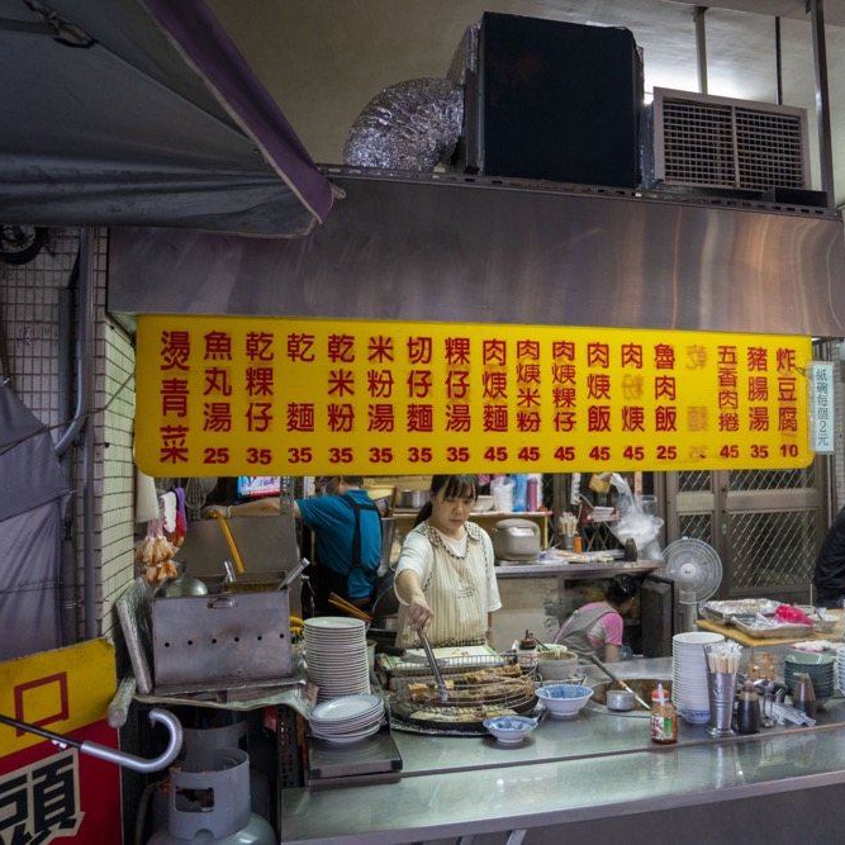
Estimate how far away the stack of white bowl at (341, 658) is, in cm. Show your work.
Endpoints: (335, 616), (335, 697)
True span ≈ 27.8 cm
Span in the image = 697 - 616 = 81 px
Focal length ≈ 830 px
Distance from the camera = focal length · true span / span in the image = 830 · 27.8 / 81 = 284.9 cm
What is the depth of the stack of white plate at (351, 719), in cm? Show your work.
Endpoints: (309, 726), (385, 711)
True span ≈ 24.1 cm
Span in the image = √((385 - 309)² + (726 - 711)²) = 77 px
Distance from the camera = focal length · true span / span in the image = 830 · 24.1 / 77 = 259.8 cm
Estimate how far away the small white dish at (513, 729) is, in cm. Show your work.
Endpoints: (483, 724), (537, 724)
True span ≈ 17.4 cm
Span in the image = 537 - 483 = 54 px
Distance from the camera = focal length · true span / span in the image = 830 · 17.4 / 54 = 267.4 cm
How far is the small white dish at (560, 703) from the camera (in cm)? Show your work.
Endpoints: (535, 692), (593, 692)
True span ≈ 20.0 cm
Span in the image = 593 - 535 = 58 px
Distance from the camera = focal length · true span / span in the image = 830 · 20.0 / 58 = 286.2 cm
